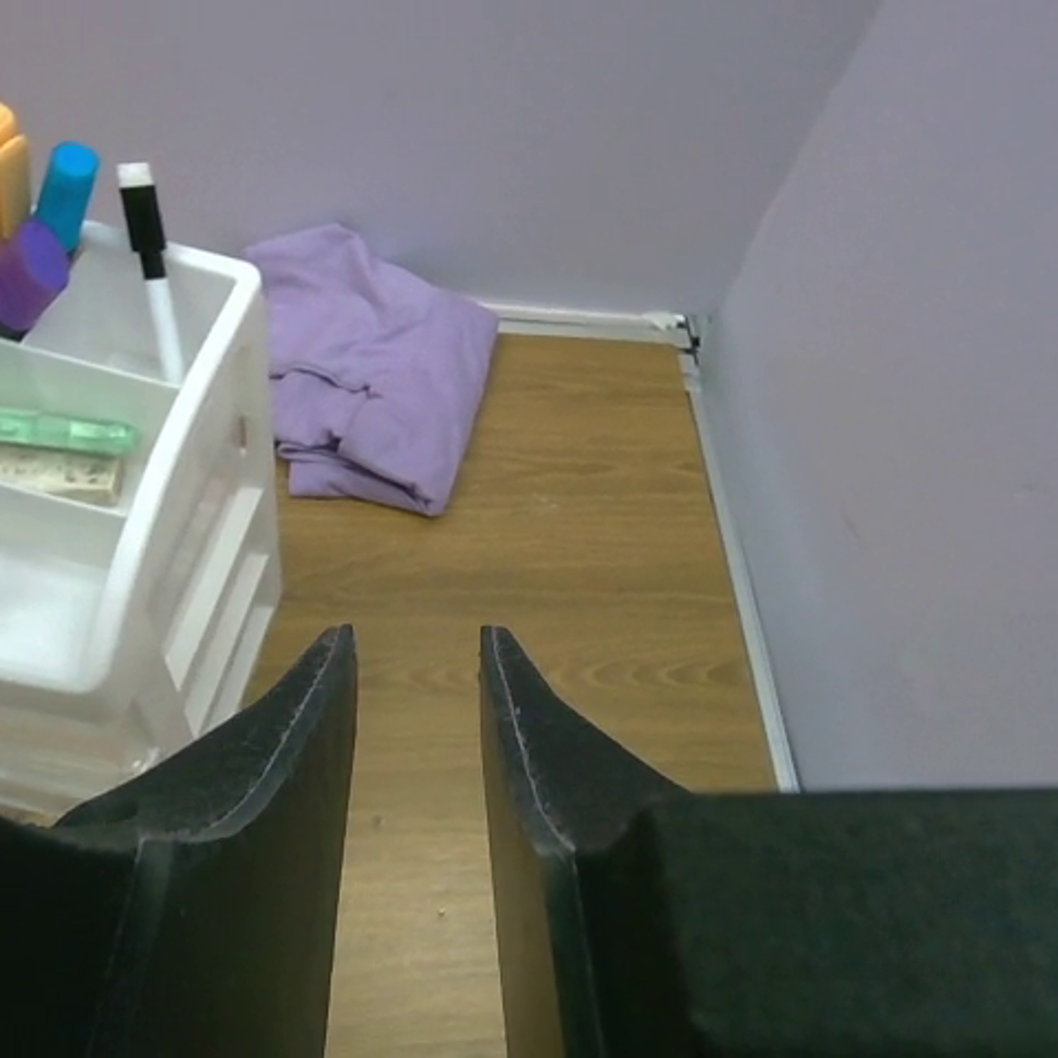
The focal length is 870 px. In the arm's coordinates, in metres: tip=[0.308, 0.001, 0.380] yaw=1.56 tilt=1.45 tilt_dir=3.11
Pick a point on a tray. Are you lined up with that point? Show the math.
Tray: at (221, 406)
Going straight down, the gripper lands at: (358, 949)
Gap right in the image ~ -0.067 m
Gap up in the image ~ 0.161 m
Image right, in the arm's axes = (cos(yaw), sin(yaw)) = (cos(1.56), sin(1.56)) = (0.011, 1.000)
Image up, in the arm's axes = (-sin(yaw), cos(yaw)) = (-1.000, 0.011)
Move = gap right * image right + gap up * image up = -0.067 * (0.011, 1.000) + 0.161 * (-1.000, 0.011) = (-0.162, -0.065) m
Target = tip + move = (0.308, 0.001) + (-0.162, -0.065) = (0.146, -0.064) m
Distance to move = sqrt((-0.162)**2 + (-0.065)**2) = 0.175 m
Lined up (within 0.02 m)? 0.175 >= 0.02, so no
